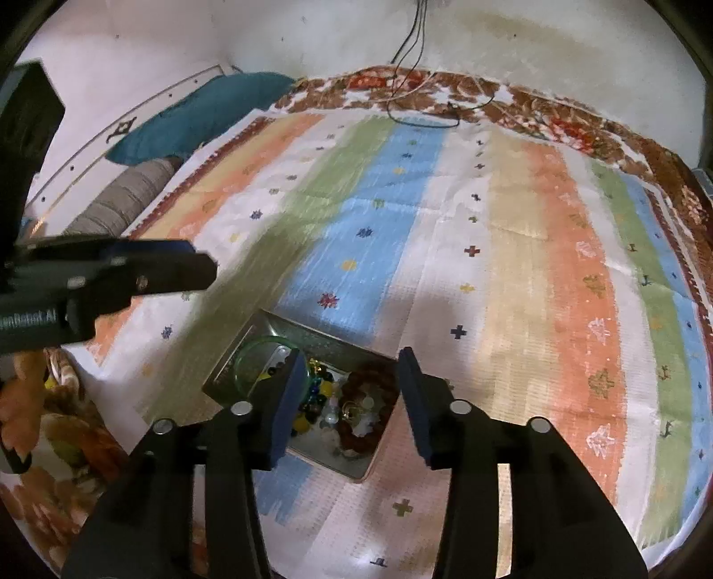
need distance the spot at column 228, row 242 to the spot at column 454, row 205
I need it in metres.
0.342 metres
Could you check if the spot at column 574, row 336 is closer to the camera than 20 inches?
Yes
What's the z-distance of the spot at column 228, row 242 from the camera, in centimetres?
38.3 centimetres
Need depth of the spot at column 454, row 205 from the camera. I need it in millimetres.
370 millimetres
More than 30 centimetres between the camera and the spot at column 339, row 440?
No
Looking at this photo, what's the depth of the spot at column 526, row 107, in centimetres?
56.1 centimetres
